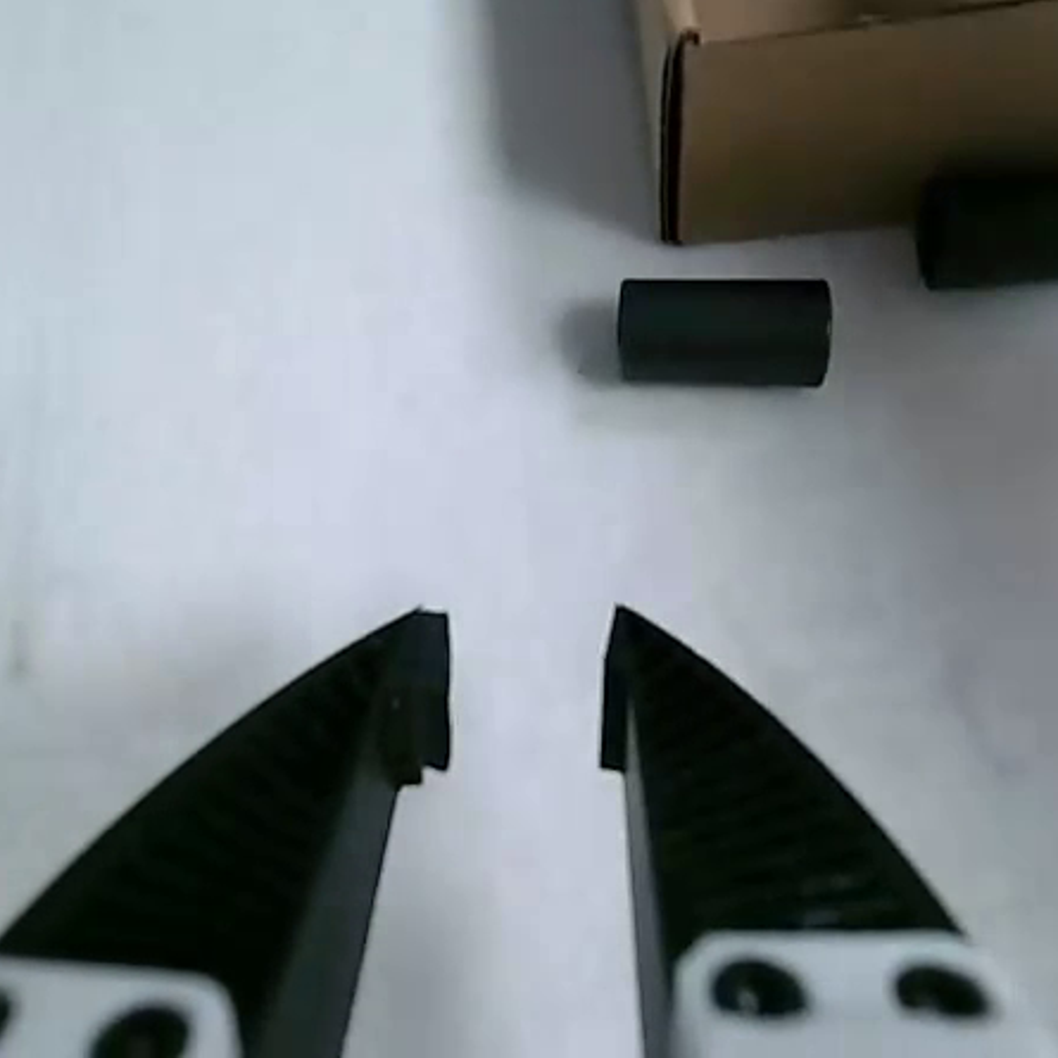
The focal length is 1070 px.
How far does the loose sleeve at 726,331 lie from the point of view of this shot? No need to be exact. 0.18 meters
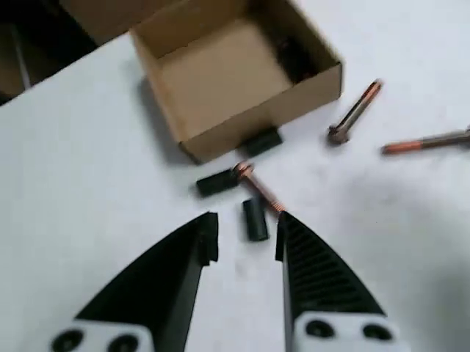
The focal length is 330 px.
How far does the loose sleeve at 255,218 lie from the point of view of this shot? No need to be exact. 0.27 meters
